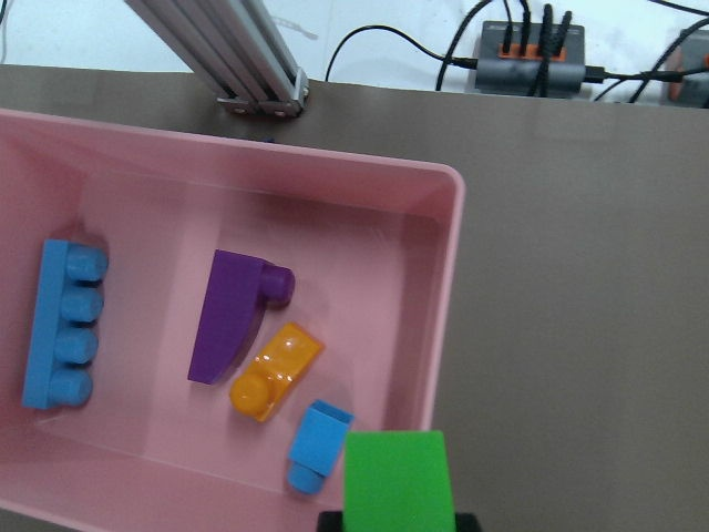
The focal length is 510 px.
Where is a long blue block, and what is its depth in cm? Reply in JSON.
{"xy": [70, 302], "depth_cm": 39.4}
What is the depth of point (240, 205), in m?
0.409
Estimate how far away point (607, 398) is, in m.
0.353
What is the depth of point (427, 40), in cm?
51.4
